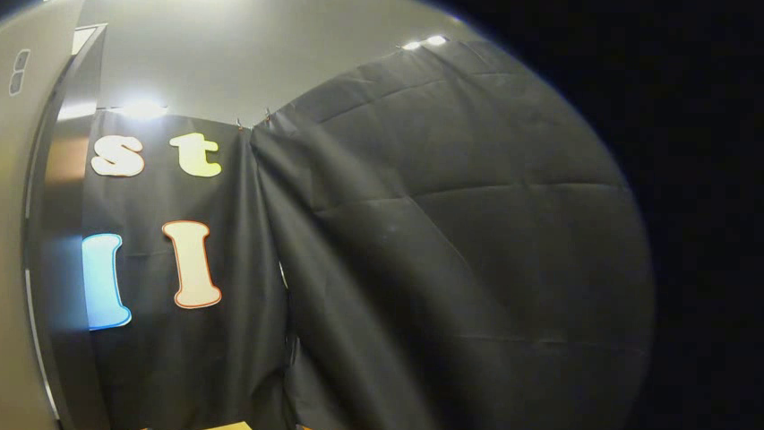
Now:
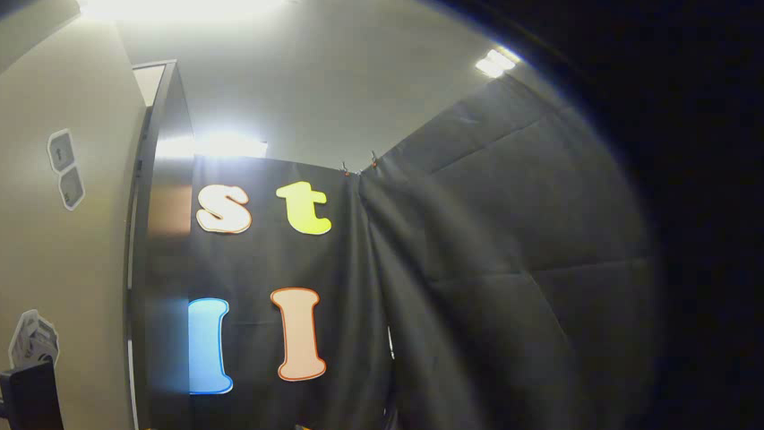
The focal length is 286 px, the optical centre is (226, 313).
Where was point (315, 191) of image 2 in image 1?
[208, 141]
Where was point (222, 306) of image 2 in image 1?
[115, 241]
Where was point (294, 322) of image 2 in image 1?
[186, 252]
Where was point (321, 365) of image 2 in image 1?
[216, 293]
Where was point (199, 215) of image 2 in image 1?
[94, 161]
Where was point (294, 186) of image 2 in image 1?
[187, 137]
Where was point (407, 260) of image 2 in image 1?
[293, 195]
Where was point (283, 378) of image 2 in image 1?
[180, 306]
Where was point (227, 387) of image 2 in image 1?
[126, 319]
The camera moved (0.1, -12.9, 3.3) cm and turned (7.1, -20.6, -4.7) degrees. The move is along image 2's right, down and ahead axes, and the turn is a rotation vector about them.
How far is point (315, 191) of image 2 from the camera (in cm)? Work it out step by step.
In image 1: (208, 141)
Lens distortion: too large to triangulate
Depth by eye ≈ 101.1 cm
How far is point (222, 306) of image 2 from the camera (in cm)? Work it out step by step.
In image 1: (115, 241)
Lens distortion: too large to triangulate
Depth by eye ≈ 80.1 cm
